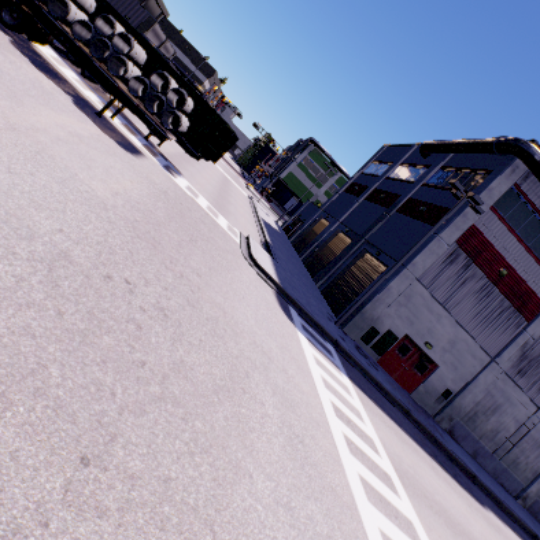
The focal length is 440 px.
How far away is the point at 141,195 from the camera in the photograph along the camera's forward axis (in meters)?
13.2

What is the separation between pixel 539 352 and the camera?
87.1 feet

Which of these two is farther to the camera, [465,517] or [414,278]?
[414,278]

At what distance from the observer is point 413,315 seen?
25.2 metres

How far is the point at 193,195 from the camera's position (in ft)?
69.2

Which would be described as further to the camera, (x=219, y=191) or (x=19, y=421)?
(x=219, y=191)

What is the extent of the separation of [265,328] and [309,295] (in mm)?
11851

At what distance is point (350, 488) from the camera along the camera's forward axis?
358 inches

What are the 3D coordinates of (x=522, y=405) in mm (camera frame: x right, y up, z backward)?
(15299, -7898, -27382)

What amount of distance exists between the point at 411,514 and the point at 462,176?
22.1 m

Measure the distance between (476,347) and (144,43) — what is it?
2513 cm

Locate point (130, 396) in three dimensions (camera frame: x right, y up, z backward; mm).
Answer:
(-1655, -1460, -5635)

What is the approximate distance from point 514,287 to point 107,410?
25706 millimetres

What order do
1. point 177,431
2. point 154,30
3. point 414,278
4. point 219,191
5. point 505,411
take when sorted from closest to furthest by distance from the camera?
1. point 177,431
2. point 414,278
3. point 505,411
4. point 219,191
5. point 154,30

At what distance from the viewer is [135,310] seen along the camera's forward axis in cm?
736

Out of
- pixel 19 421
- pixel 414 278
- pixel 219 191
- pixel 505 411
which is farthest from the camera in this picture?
pixel 219 191

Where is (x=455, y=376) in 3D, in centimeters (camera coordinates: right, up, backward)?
(1092, -599, -2647)

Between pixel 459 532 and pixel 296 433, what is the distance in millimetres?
7573

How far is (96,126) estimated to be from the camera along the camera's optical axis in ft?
50.3

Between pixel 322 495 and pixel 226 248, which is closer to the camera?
pixel 322 495

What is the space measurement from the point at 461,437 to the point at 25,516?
28.6 meters

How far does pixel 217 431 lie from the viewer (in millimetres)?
6675

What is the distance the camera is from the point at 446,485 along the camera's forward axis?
54.4 ft
